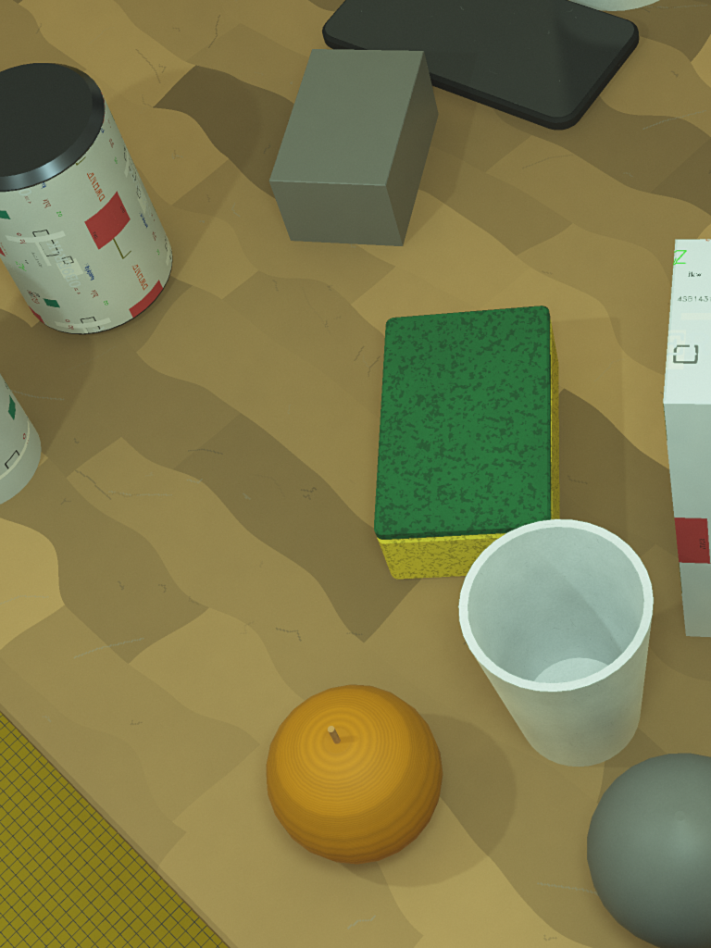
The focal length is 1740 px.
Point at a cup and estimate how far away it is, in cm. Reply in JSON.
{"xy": [562, 632], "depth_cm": 66.1}
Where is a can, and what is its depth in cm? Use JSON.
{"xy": [74, 205], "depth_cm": 74.6}
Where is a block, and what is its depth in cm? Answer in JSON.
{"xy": [355, 146], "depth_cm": 79.0}
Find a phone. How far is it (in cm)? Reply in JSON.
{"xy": [498, 49], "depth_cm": 85.4}
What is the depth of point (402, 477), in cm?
69.4
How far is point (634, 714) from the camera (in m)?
0.64
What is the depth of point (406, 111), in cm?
79.6
